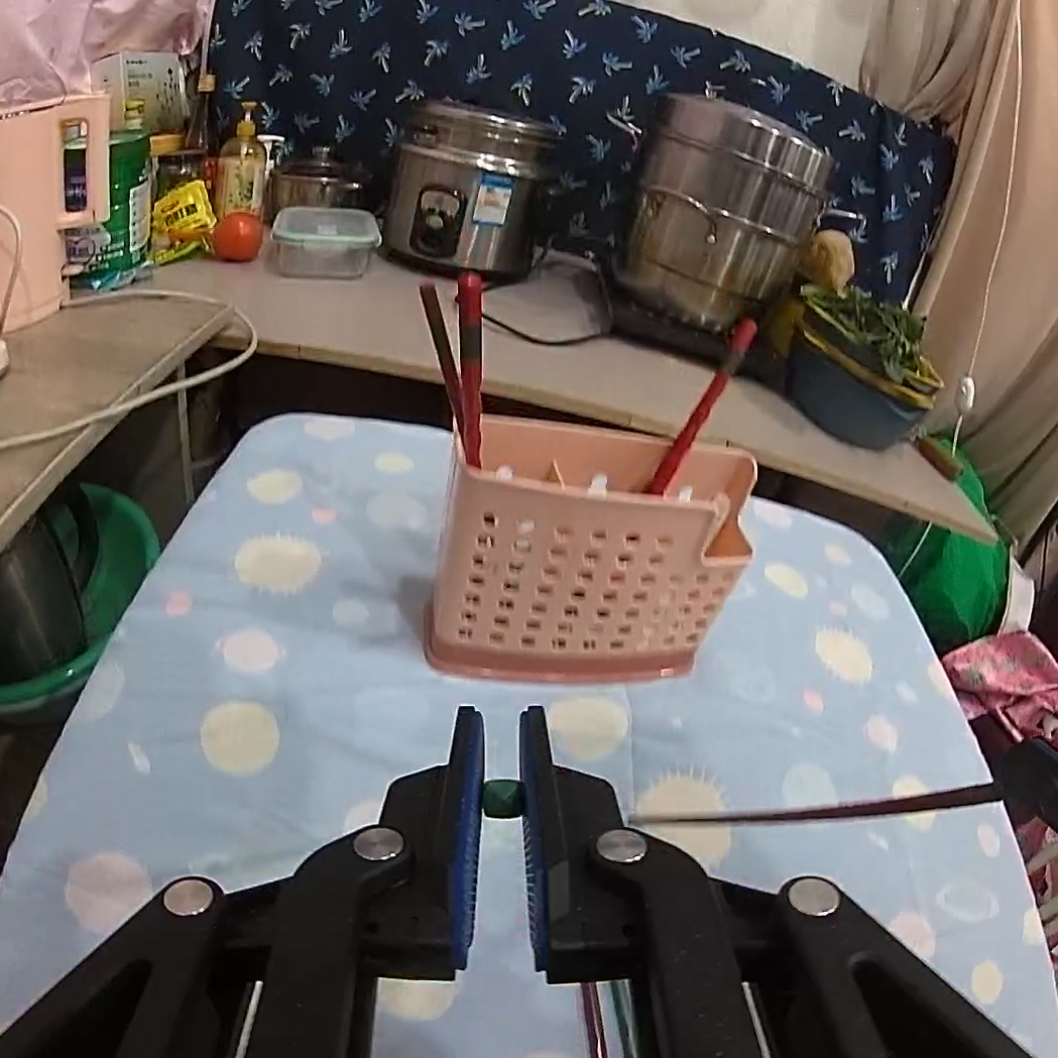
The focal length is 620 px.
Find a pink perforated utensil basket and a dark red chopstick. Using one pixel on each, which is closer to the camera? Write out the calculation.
Pink perforated utensil basket: at (569, 574), depth ~ 33.4 cm
Dark red chopstick: at (468, 291), depth ~ 21.3 cm
Depths: 21.3 < 33.4
Closer: dark red chopstick
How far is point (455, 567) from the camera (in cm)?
33.5
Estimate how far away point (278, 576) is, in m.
0.413
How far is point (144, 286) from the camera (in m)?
0.659
